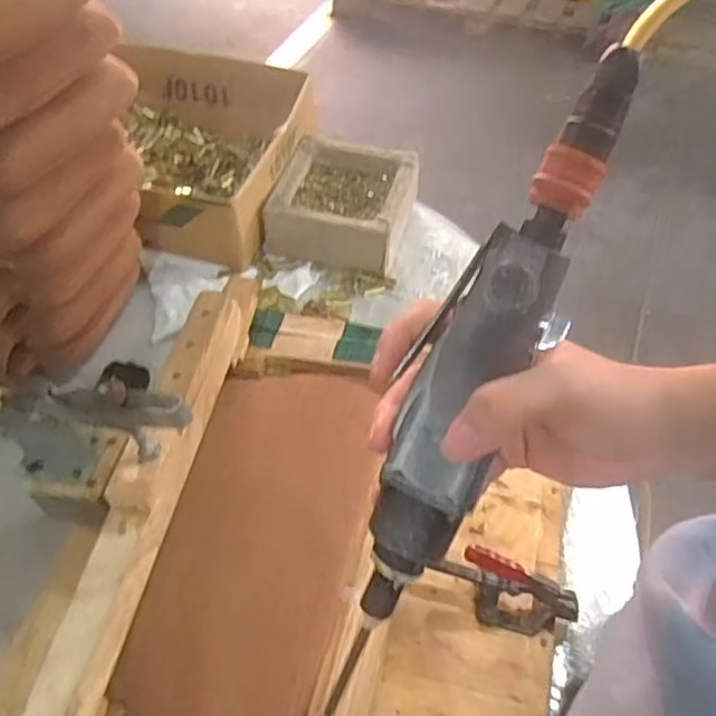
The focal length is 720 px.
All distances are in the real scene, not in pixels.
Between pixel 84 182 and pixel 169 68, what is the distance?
483 mm

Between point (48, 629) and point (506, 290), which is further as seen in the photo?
point (48, 629)

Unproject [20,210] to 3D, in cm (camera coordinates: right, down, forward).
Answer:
(-29.5, -12.9, 62.7)

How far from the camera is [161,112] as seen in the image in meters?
1.108

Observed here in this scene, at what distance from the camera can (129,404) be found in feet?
1.780

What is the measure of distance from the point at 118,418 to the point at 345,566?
0.224m

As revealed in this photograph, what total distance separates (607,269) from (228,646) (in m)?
1.896

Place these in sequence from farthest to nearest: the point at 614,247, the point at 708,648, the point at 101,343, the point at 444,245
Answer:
the point at 614,247, the point at 444,245, the point at 101,343, the point at 708,648

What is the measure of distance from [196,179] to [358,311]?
336 millimetres

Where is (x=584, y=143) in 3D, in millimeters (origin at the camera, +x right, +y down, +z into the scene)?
(100, -94, 318)

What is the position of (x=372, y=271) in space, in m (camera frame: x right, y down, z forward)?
(0.019, -0.111, 0.928)

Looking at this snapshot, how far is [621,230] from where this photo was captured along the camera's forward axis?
2092mm

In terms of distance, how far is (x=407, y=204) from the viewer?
0.927m

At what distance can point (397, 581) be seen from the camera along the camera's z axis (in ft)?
1.163

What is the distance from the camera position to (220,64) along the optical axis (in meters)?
1.046

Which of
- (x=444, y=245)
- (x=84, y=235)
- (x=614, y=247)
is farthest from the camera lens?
(x=614, y=247)

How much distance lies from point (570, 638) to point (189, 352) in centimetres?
42.3

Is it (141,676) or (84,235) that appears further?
(84,235)

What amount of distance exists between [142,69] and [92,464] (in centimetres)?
69.5

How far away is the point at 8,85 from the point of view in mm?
538

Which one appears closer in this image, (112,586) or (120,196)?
(112,586)

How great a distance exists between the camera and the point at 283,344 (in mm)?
782

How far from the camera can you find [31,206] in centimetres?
63.0
